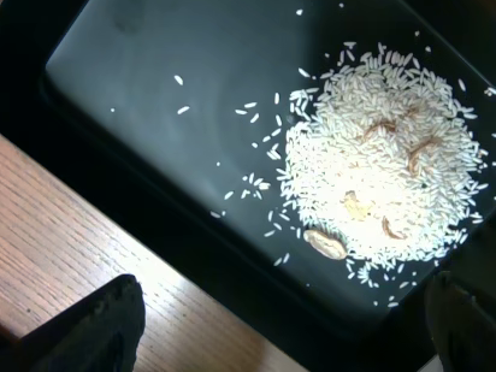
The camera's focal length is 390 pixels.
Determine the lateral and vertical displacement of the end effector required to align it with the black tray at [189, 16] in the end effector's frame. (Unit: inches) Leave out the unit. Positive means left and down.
[+1.9, -1.9]
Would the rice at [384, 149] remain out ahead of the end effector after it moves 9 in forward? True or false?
false
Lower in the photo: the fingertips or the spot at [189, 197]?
the fingertips
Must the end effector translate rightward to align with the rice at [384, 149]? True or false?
true
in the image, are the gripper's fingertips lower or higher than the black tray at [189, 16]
lower
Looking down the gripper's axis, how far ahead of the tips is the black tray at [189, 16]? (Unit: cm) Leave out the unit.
14.8
